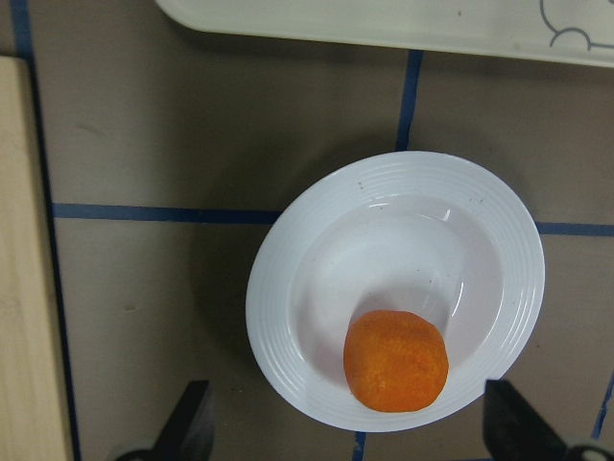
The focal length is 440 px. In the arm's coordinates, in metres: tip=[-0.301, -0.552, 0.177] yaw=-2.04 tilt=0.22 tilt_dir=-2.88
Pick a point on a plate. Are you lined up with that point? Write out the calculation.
Plate: pixel (423, 234)
Spot straight below the gripper: (297, 258)
Error right in the image: about 0.096 m
Error up in the image: about 0.006 m
Image right, in the arm's axes = (cos(yaw), sin(yaw)) = (cos(-2.04), sin(-2.04)) = (-0.452, -0.892)
Image up, in the arm's axes = (-sin(yaw), cos(yaw)) = (0.892, -0.452)
Move = error right * image right + error up * image up = 0.096 * (-0.452, -0.892) + 0.006 * (0.892, -0.452) = (-0.038, -0.088) m
Goal = tip + move = (-0.301, -0.552) + (-0.038, -0.088) = (-0.339, -0.640) m
Length of the move = sqrt((-0.038)^2 + (-0.088)^2) = 0.096 m
Lined up (within 0.02 m)? 0.096 >= 0.02, so no
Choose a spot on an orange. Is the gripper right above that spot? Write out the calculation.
Orange: pixel (395, 357)
Spot straight below the gripper: (297, 258)
Error right in the image: about 0.060 m
Error up in the image: about -0.063 m
Image right, in the arm's axes = (cos(yaw), sin(yaw)) = (cos(-2.04), sin(-2.04)) = (-0.452, -0.892)
Image up, in the arm's axes = (-sin(yaw), cos(yaw)) = (0.892, -0.452)
Move = error right * image right + error up * image up = 0.060 * (-0.452, -0.892) + (-0.063) * (0.892, -0.452) = (-0.083, -0.025) m
Goal = tip + move = (-0.301, -0.552) + (-0.083, -0.025) = (-0.384, -0.577) m
Length of the move = sqrt((-0.083)^2 + (-0.025)^2) = 0.087 m
Lined up (within 0.02 m)? 0.087 >= 0.02, so no
